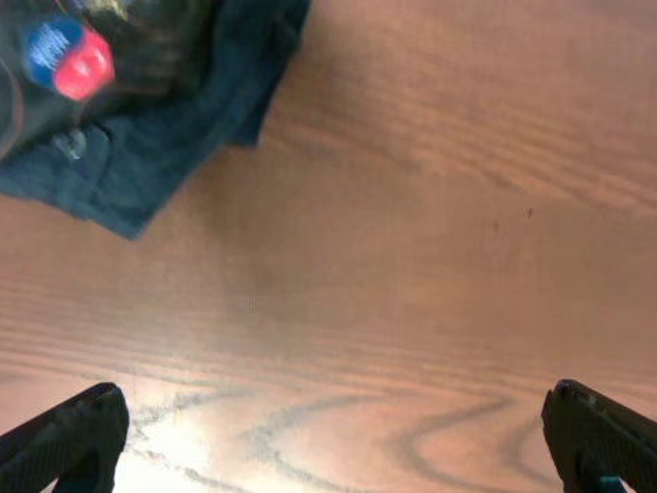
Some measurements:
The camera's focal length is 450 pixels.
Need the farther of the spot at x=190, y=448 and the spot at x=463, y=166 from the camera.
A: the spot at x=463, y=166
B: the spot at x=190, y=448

A

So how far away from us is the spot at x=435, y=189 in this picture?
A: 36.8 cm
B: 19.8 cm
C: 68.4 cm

A

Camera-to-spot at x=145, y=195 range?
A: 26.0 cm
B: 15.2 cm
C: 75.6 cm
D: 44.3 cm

A

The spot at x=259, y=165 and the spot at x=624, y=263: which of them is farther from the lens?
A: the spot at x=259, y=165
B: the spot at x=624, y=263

B

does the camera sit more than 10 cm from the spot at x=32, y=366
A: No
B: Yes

B

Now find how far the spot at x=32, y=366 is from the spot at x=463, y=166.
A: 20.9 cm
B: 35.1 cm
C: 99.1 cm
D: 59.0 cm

B

